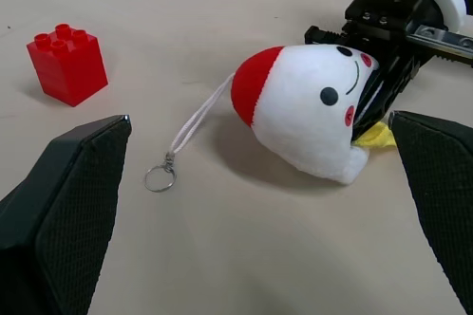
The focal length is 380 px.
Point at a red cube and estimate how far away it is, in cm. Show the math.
Position in the image: (66, 54)
Edge pixels: (56, 27), (82, 99)
Apparent size = sqrt((82 - 56)^2 + (99 - 27)^2) = 77 px
True size: about 4.7 cm
Depth = focal length * true size / apparent size = 380 * 4.7 / 77 = 23.2 cm
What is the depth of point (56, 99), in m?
0.242
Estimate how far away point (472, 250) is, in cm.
6.9
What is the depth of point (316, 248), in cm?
16.2
